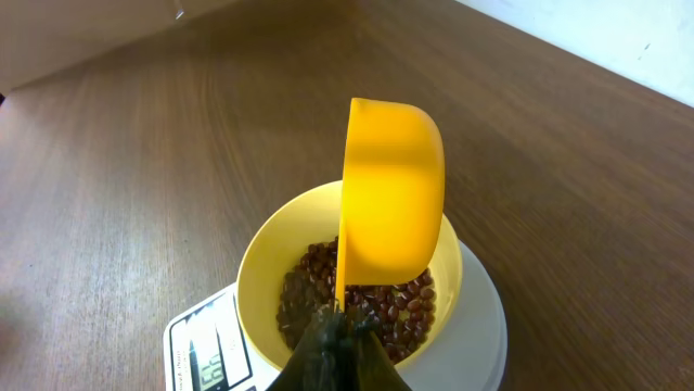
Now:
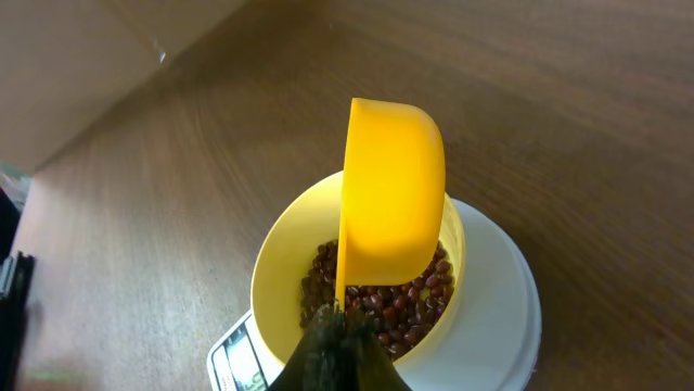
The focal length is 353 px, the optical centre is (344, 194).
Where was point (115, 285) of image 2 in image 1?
[78, 231]
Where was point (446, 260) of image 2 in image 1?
[431, 287]
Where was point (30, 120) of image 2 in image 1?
[21, 37]
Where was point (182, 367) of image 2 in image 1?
[134, 332]
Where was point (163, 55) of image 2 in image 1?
[180, 13]
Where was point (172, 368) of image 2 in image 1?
[123, 331]
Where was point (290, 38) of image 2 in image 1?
[315, 34]
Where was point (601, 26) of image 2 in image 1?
[608, 109]
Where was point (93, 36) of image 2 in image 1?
out of view
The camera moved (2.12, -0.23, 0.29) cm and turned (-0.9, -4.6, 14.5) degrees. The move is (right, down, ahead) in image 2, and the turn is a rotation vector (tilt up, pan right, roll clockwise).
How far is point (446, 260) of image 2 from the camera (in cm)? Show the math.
In image 1: (431, 287)
Lens distortion: small
Corrected for the turn = (431, 287) rotated by (0.9, 4.6, -14.5) degrees = (482, 255)
Parallax in x = 482 - 446 = 36 px
Pixels from centre = 482 - 344 = 138 px
Depth = (focal length * move right - pixels from centre * move ahead) / parallax = (353 * 2.12 - 138 * 0.29) / 36 = (748.36 - 40.02) / 36 = 708.34 / 36 = 19.7 cm
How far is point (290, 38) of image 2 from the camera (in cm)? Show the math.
In image 1: (315, 34)
Lens distortion: small
Corrected for the turn = (315, 34) rotated by (0.9, 4.6, -14.5) degrees = (303, 37)
Parallax in x = 303 - 290 = 13 px
Pixels from centre = 303 - 344 = -41 px
Depth = (focal length * move right - pixels from centre * move ahead) / parallax = (353 * 2.12 - (-41) * 0.29) / 13 = (748.36 - (-11.89)) / 13 = 760.25 / 13 = 58.5 cm
